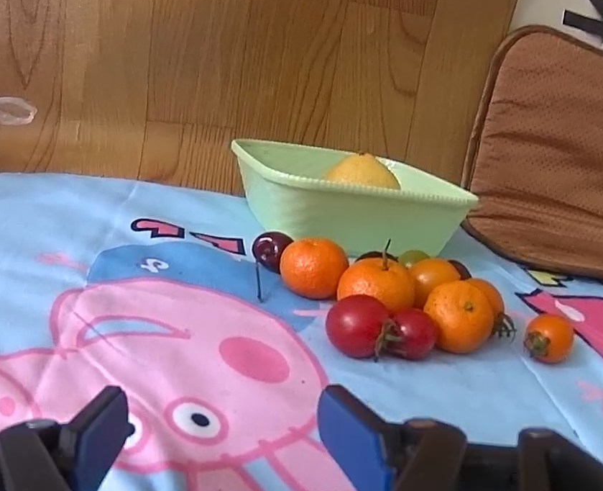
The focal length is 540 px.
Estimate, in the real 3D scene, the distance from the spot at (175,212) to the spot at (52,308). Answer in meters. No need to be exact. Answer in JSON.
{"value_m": 0.17}
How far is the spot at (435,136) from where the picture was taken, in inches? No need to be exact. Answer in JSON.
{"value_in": 21}
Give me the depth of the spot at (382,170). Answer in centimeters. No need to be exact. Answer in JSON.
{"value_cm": 40}
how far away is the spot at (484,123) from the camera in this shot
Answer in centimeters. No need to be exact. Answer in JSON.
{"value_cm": 53}
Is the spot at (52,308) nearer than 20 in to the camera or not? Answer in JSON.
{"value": true}
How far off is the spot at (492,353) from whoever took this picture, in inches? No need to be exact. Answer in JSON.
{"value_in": 11}
